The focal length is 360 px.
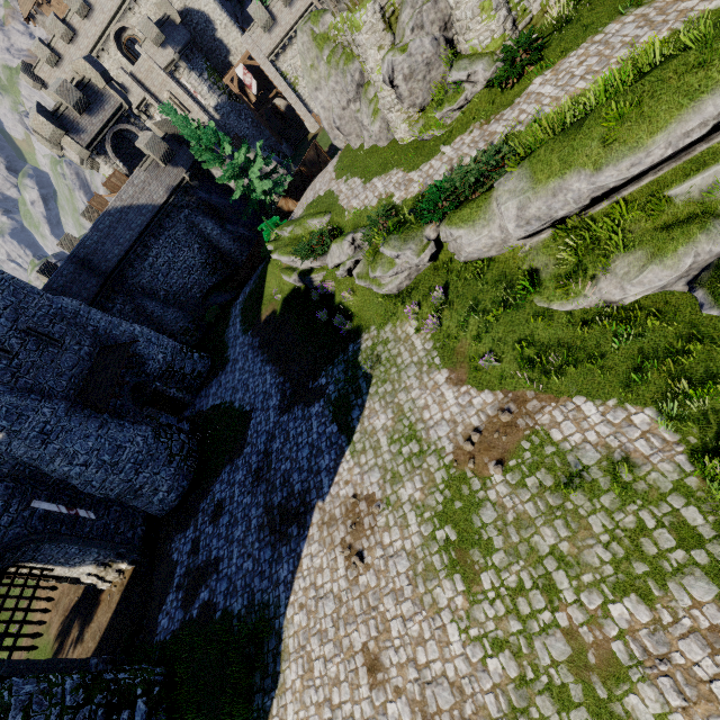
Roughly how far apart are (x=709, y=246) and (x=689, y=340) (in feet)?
6.70

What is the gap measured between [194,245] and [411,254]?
2461cm

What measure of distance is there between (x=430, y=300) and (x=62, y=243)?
31.4 meters

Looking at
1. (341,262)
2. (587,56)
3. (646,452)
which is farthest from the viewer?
(341,262)

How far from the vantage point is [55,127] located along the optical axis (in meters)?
26.6

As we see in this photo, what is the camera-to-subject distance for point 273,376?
2000 centimetres

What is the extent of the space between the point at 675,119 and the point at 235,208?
30.4 m

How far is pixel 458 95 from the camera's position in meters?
14.5

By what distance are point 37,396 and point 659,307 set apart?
24578 mm

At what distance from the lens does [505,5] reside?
516 inches

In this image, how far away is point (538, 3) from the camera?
1338 cm

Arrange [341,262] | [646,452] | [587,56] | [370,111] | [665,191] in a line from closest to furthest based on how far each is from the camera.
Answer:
1. [646,452]
2. [665,191]
3. [587,56]
4. [341,262]
5. [370,111]

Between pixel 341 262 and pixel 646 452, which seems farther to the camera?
pixel 341 262

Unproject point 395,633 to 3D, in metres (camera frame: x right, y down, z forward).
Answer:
(0.90, 6.94, 9.12)

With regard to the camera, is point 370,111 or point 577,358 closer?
point 577,358

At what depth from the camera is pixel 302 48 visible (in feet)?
76.2

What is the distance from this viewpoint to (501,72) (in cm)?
1312

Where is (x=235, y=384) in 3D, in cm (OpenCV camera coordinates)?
(-780, 152, 2259)

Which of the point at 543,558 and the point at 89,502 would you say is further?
the point at 89,502

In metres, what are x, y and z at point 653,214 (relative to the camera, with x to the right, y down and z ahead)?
(7.03, -3.49, 8.63)

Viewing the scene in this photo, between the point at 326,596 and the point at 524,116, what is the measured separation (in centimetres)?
1651

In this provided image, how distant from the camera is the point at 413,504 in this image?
1055 cm

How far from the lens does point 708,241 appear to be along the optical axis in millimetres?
7734
